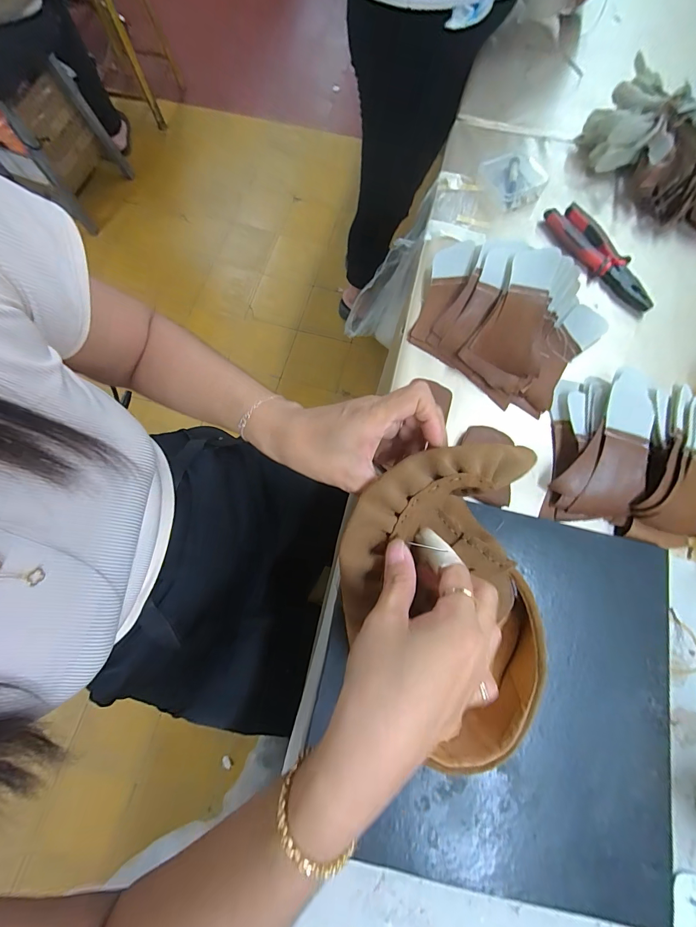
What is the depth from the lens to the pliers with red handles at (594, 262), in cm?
47.8
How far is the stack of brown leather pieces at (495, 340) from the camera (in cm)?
42.8
